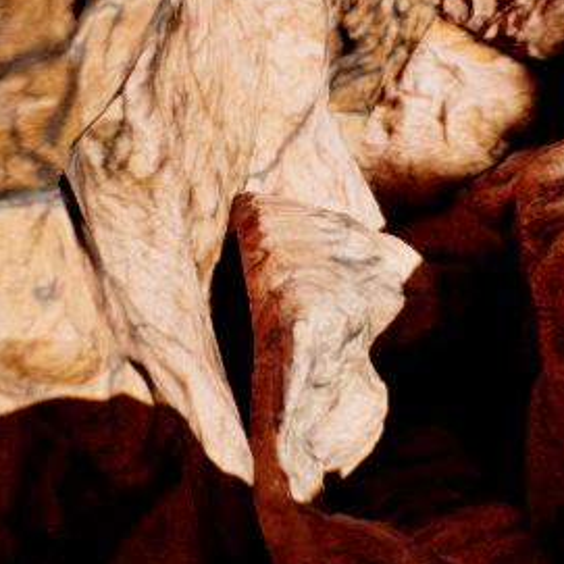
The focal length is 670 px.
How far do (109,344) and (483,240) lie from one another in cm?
2747

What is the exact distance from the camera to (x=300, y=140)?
2250 centimetres

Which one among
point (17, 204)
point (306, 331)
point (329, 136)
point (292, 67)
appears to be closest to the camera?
point (17, 204)

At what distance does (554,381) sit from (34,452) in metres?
12.7

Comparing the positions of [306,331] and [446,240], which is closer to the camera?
[306,331]

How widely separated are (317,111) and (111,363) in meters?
15.5

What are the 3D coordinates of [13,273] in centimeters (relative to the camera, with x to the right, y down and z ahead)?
(-355, -15, 879)

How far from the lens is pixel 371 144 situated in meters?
34.7

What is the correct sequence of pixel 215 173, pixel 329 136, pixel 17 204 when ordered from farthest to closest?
1. pixel 329 136
2. pixel 215 173
3. pixel 17 204

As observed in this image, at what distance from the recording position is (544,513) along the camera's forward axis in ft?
61.1

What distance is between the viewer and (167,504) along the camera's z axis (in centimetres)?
1091

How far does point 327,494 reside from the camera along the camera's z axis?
23.4m

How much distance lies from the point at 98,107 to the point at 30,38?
1959mm

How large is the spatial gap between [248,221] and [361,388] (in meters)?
5.34

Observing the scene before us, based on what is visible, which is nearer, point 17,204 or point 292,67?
point 17,204

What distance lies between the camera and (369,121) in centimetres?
3498

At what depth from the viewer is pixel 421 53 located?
1359 inches

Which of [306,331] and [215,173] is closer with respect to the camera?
[306,331]

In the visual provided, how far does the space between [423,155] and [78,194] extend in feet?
86.6

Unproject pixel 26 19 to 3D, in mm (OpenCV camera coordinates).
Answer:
(-2754, -2819, 6714)

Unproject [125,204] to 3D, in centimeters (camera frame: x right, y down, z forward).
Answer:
(-317, -161, 1331)

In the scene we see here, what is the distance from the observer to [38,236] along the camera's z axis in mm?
8899

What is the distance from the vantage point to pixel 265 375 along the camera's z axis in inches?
601
